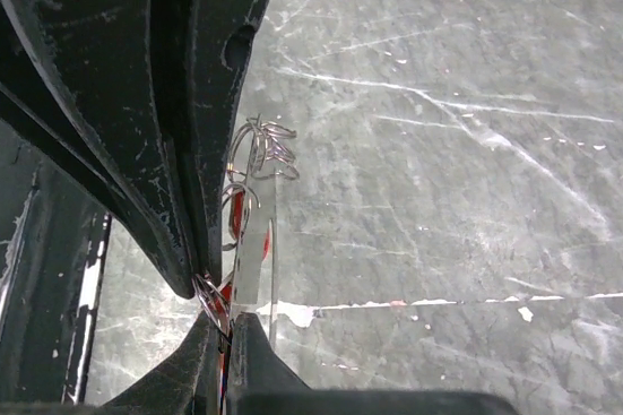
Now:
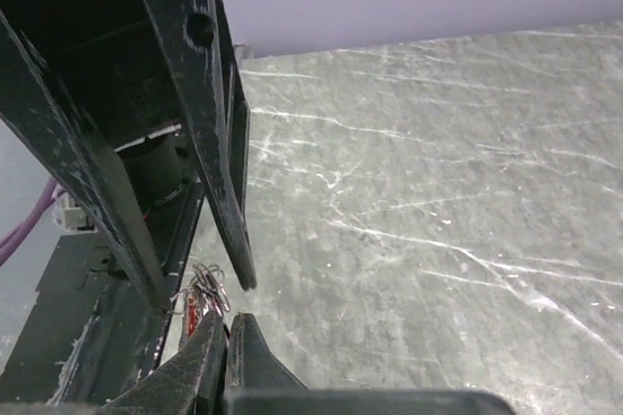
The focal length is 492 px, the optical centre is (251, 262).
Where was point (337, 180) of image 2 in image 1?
[284, 21]
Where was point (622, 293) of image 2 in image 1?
[574, 125]
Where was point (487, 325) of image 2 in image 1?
[441, 167]
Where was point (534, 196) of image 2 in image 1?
[493, 27]
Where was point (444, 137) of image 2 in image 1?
out of view
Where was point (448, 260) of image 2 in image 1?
[402, 103]
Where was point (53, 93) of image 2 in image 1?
moved
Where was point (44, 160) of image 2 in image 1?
moved
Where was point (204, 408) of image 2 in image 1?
on the gripper
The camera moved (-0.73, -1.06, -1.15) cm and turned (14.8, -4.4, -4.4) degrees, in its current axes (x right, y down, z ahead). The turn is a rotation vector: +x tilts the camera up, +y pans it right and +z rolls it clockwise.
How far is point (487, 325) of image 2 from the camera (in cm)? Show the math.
Match in image 1: (441, 167)
Lens distortion: small
Corrected for the turn = (441, 167) rotated by (-14.8, 4.4, 4.4) degrees = (485, 311)
Shift in y = 311 - 325 = -14 px
Pixels from centre = 311 - 262 = 49 px
Depth = (focal length · move down - pixels from centre · move ahead) / shift = (492 · (-1.06) - 49 · (-1.15)) / (-14) = (-521.52 - (-56.35)) / (-14) = -465.17 / (-14) = 33.2 cm
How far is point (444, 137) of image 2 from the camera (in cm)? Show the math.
Match in image 1: out of view, so can't triangulate
Depth by eye ≈ 46.2 cm
